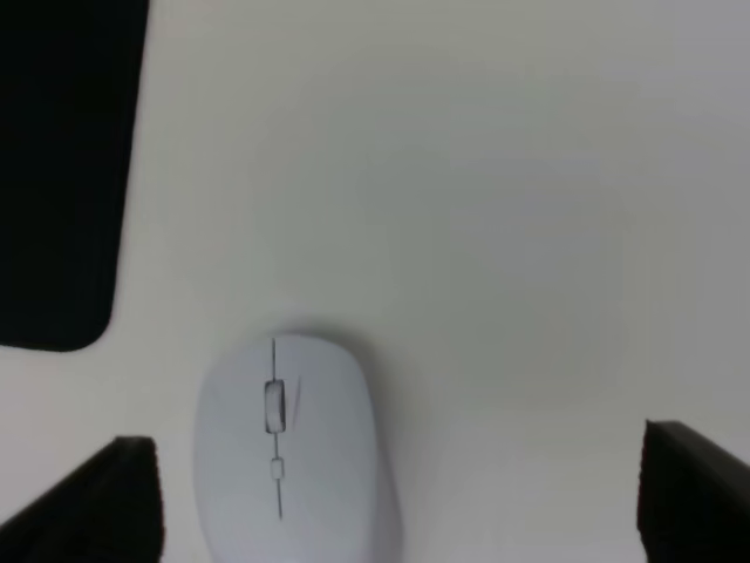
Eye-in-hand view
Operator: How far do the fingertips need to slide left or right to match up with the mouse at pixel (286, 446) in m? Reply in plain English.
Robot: The arm's lateral step to align the jaws with the mouse at pixel (286, 446) is 0.032 m left.
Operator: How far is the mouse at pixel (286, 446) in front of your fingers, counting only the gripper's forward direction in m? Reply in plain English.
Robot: Only counting the approach direction, the mouse at pixel (286, 446) is forward of the fingertip plane by 0.091 m.
